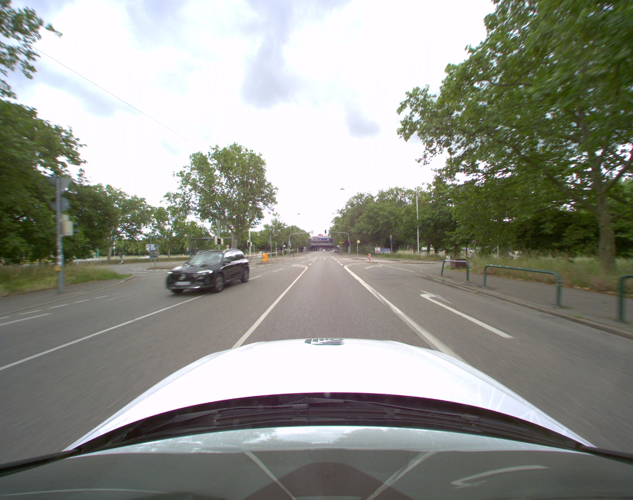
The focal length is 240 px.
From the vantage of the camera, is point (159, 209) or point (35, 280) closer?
point (35, 280)

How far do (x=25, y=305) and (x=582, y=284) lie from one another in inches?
721

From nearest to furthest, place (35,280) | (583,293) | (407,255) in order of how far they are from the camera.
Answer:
(583,293), (35,280), (407,255)

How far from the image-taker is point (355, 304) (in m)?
6.57

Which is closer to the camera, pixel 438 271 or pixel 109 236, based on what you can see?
pixel 438 271

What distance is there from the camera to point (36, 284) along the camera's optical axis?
10.8 m

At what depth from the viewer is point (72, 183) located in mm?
9609

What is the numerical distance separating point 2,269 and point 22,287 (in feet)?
9.65

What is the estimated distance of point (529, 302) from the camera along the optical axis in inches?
249

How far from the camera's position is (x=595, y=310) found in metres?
5.36

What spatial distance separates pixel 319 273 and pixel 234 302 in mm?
8733

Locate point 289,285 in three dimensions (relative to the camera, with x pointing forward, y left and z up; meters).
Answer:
(10.16, 1.34, -1.57)

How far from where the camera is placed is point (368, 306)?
20.9 feet

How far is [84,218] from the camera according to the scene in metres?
17.3

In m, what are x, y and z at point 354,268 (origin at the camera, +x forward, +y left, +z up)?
(18.81, -2.67, -1.56)

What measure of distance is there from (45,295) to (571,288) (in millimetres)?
19240

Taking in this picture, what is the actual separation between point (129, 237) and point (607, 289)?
207 feet

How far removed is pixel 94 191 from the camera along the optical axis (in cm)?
1800

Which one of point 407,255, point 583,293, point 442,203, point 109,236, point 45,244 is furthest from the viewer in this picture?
point 407,255

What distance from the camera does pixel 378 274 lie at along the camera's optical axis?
14430mm

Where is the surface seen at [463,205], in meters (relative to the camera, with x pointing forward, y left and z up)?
(16.59, -9.95, 2.98)

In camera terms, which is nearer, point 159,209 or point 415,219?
point 415,219

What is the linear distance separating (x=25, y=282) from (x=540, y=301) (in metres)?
19.8
